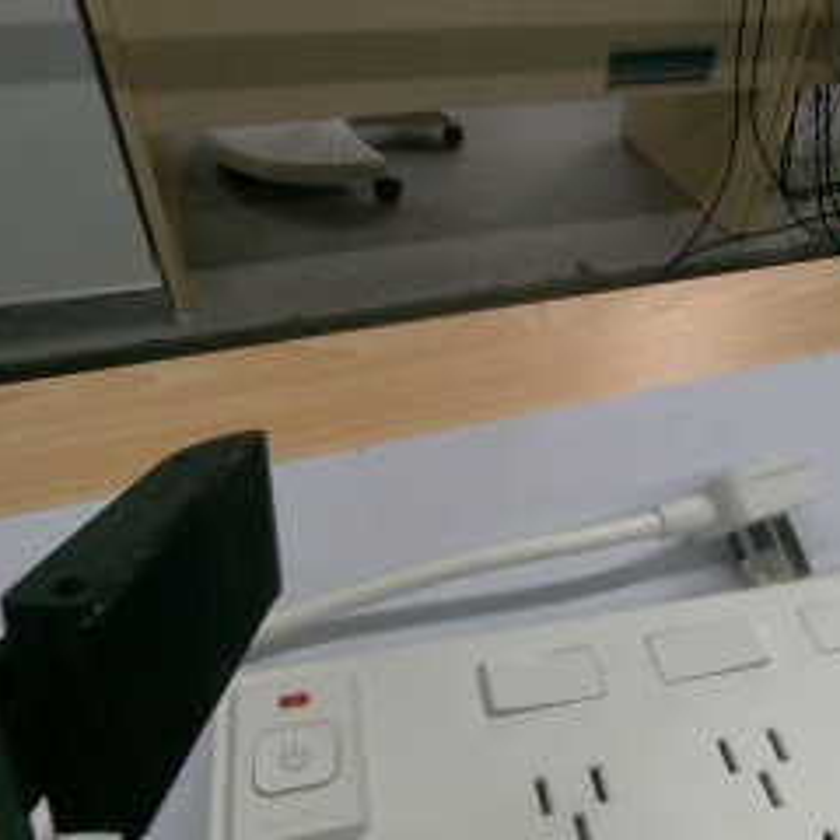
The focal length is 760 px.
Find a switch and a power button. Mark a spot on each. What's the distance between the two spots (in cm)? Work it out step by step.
Switch: at (554, 677), depth: about 18.5 cm
Power button: at (295, 761), depth: about 16.5 cm
Difference in the image plane: about 5.9 cm
Depth difference = 18.5 - 16.5 = 2.0 cm
Distance = sqrt(difference in the image plane^2 + depth difference^2) = sqrt(5.9^2 + 2.0^2) = 6.2 cm
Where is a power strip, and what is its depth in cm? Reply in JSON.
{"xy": [764, 712], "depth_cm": 18.3}
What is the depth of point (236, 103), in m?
1.22
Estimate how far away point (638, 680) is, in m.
0.19
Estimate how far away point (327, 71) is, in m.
1.23
